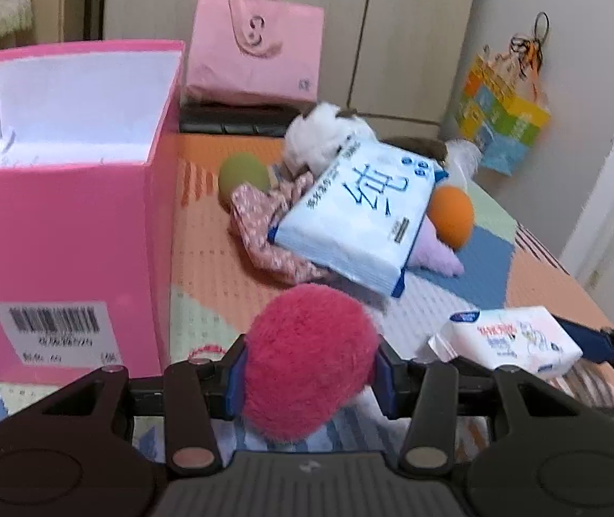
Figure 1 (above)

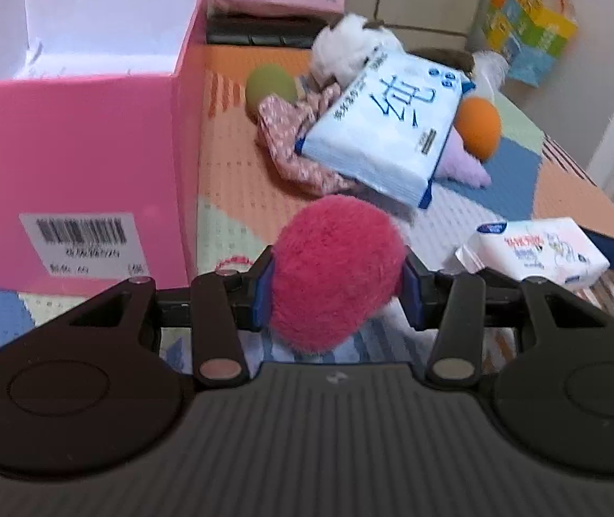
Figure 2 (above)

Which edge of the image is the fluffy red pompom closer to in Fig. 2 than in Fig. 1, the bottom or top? Top
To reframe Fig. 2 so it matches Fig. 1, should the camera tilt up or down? Up
